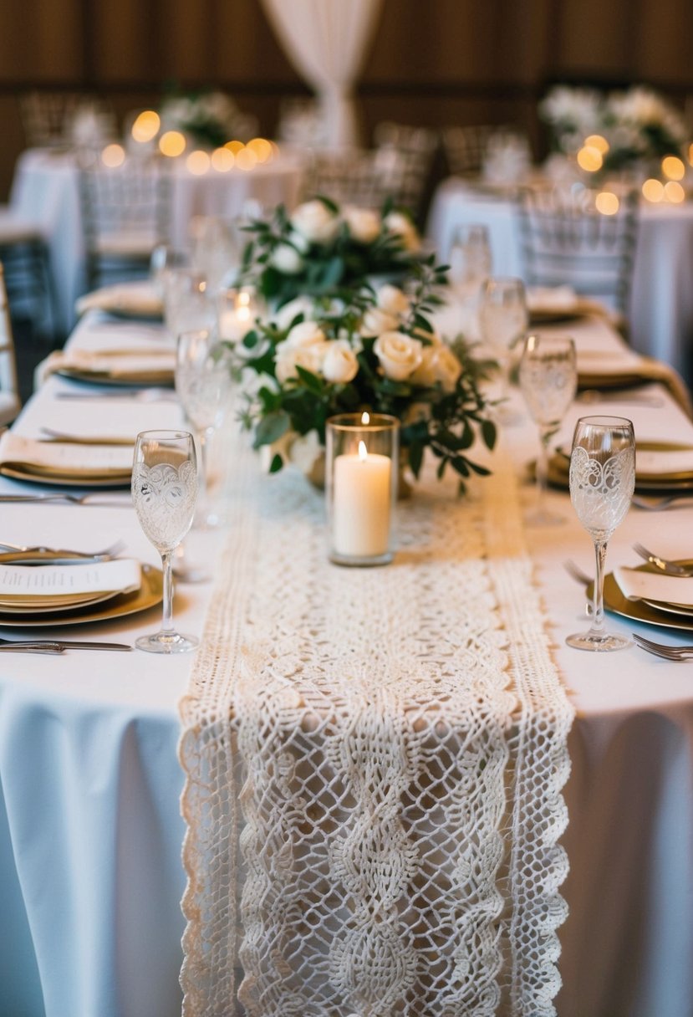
Q1. Compare the white pillar candle at column 361, row 504 with the folded napkin at column 113, row 364 and say which is bigger. Format: JSON
A1. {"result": "folded napkin"}

Q2. How long is the etched wine glass at column 600, row 507 physically? (Unit: meters) Round it. Format: JSON
A2. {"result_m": 0.2}

Q3. What's the depth of the white pillar candle at column 361, row 504 in this frame? (Unit: meters) Round it. Format: JSON
A3. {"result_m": 2.1}

Q4. What distance separates the etched wine glass at column 600, row 507 from the camera? (Unit: meters) Round it. Format: JSON
A4. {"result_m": 1.9}

Q5. How far does the folded napkin at column 113, row 364 lie from the point of view of this shot? (Unit: meters) Round it. Format: JSON
A5. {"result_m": 3.0}

